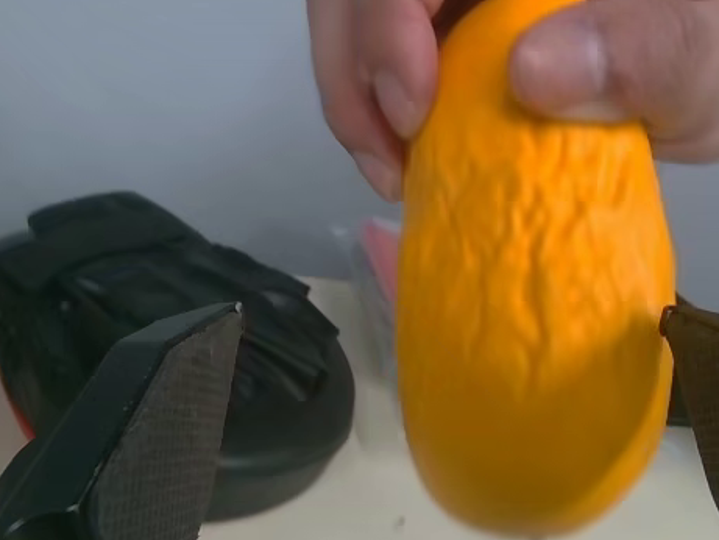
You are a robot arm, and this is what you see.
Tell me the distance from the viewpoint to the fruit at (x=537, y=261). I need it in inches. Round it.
It's about 4 inches away.
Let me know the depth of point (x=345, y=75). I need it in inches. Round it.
About 5 inches from the camera.
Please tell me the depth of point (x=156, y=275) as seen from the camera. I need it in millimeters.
Roughly 368 millimeters from the viewpoint.
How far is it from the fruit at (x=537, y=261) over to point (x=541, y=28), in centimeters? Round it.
Roughly 4 centimeters.
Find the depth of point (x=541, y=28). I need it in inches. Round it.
Looks like 4 inches.
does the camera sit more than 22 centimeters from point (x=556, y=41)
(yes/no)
No
